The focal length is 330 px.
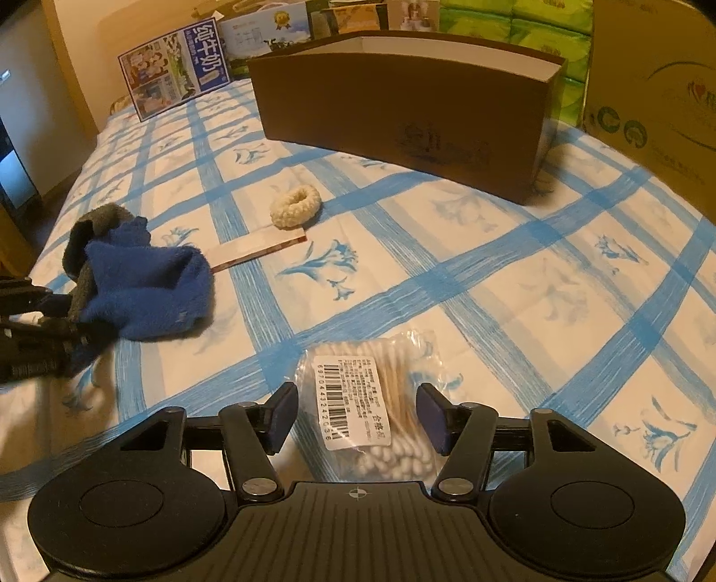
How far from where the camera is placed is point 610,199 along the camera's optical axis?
264 mm

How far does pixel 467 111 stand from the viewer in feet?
0.756

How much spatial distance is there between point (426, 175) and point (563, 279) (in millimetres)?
163

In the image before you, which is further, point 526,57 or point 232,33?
point 232,33

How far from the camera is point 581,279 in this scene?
20.7 cm

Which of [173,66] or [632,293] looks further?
[173,66]

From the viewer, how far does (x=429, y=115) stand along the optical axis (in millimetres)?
255

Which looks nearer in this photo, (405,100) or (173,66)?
(405,100)

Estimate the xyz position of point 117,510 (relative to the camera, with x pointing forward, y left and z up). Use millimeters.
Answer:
(40, 43, -36)

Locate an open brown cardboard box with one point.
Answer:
(403, 108)

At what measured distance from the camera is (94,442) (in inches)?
6.46

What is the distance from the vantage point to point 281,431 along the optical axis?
104 millimetres

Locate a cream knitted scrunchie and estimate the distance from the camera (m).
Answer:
(296, 207), 0.259 m

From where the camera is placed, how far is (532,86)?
181 millimetres

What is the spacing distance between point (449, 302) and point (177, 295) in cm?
19.2

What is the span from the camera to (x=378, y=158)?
1.068 feet

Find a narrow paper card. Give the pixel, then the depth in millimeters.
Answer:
[254, 249], 255 millimeters

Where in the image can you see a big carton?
(657,90)

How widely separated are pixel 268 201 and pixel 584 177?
34.1 centimetres

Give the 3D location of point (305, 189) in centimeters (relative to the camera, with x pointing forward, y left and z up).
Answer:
(27.5, 4.4, 10.3)

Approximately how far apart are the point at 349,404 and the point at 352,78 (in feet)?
0.955
